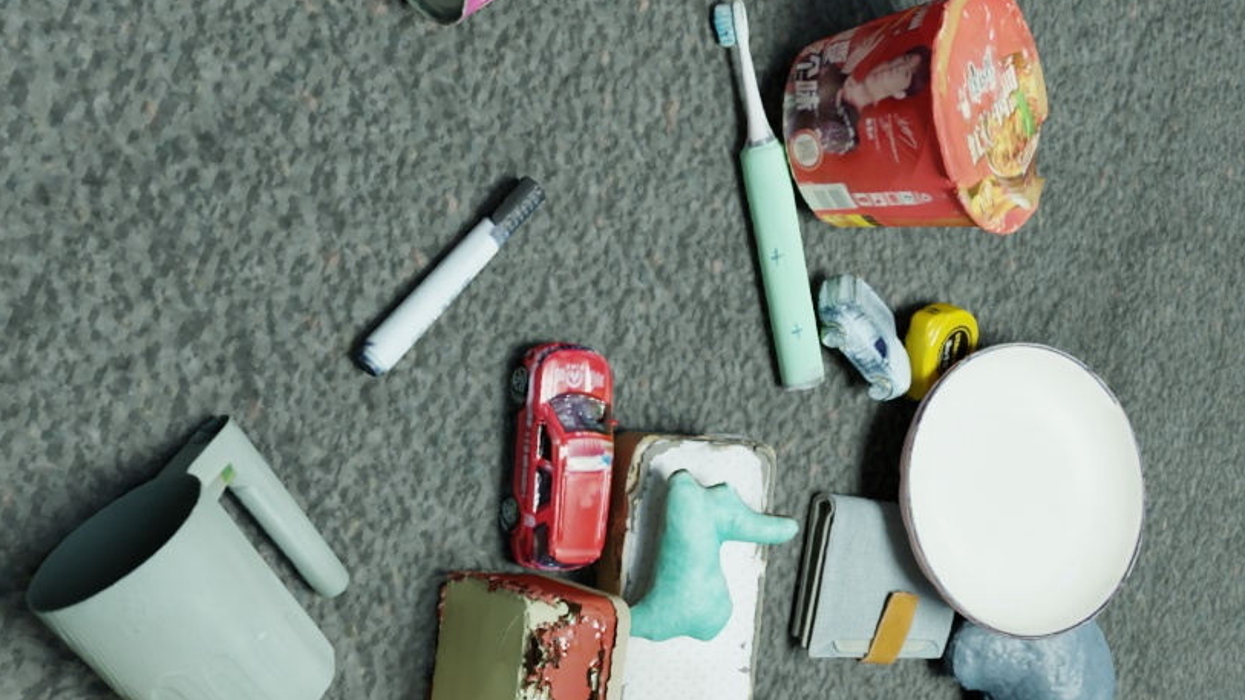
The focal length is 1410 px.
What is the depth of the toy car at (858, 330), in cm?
85.6
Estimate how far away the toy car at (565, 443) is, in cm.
73.3
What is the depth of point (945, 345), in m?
0.893
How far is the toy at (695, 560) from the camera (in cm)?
72.5
